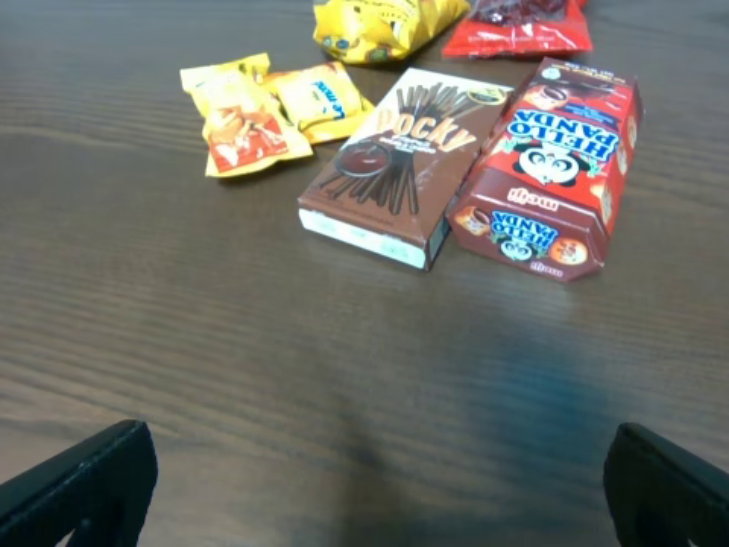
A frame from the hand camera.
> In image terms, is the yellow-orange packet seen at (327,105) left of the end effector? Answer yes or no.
yes
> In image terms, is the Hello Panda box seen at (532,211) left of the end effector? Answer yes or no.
no
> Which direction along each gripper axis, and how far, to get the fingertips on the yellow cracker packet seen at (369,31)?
Should be 0.004 metres left, 0.073 metres up and 0.326 metres forward.
